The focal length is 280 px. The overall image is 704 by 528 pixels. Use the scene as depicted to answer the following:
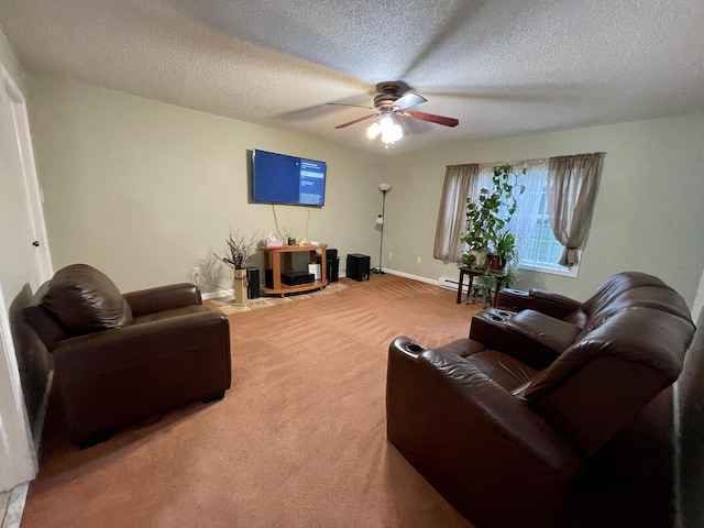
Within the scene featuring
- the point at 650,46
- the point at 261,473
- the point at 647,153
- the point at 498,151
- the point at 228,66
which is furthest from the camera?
the point at 498,151

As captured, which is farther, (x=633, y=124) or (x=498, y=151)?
(x=498, y=151)

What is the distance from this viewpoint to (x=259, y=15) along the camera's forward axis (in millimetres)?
1656

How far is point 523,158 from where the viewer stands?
12.7 ft

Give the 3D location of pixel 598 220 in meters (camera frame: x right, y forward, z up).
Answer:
(3.00, 3.38, 0.53)

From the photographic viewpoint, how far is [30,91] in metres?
2.50

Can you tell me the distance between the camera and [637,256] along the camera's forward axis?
124 inches

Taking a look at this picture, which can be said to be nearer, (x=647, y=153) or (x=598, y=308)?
(x=598, y=308)

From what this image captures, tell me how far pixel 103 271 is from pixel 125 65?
206cm

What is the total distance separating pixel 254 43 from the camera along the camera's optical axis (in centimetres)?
193

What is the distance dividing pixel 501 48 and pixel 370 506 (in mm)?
2735

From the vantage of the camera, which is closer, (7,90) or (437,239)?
(7,90)

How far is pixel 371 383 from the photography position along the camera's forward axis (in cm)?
207

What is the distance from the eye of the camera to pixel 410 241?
5332mm

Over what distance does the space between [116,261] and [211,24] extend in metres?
2.65

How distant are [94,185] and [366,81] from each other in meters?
2.94

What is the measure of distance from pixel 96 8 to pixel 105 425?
7.74 ft

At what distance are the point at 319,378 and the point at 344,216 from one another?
3484mm

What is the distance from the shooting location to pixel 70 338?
138 cm

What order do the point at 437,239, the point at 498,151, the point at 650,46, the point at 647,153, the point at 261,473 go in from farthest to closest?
the point at 437,239, the point at 498,151, the point at 647,153, the point at 650,46, the point at 261,473

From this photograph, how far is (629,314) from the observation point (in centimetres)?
101

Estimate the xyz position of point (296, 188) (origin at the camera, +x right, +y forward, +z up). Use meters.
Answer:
(-0.85, 4.26, 1.16)

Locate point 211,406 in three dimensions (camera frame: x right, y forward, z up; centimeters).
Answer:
(-90, 178, -91)
